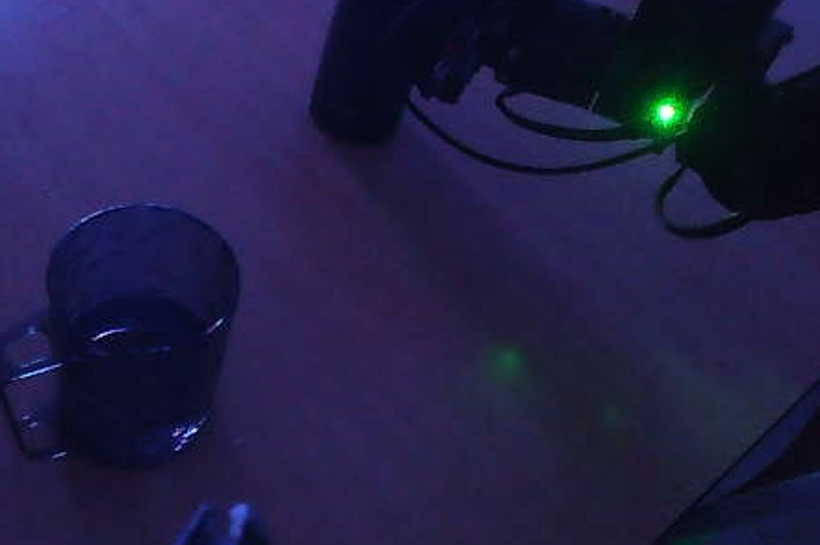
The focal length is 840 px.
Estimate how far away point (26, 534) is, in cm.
35.8
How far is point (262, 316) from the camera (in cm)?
45.8
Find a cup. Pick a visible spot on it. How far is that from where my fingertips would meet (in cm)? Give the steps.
Where the fingertips would meet: at (222, 538), depth ≈ 9.5 cm
Cup: at (143, 280), depth ≈ 37.8 cm
Forward = object depth - fingertip depth = 37.8 - 9.5 = 28.3 cm
Right of the fingertips ≈ -6.3 cm
Down from the fingertips ≈ -0.2 cm
Total distance = sqrt(forward^2 + right^2 + down^2) = sqrt(28.3^2 + (-6.3)^2 + (-0.2)^2) = 29.0 cm
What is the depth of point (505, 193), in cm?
56.5
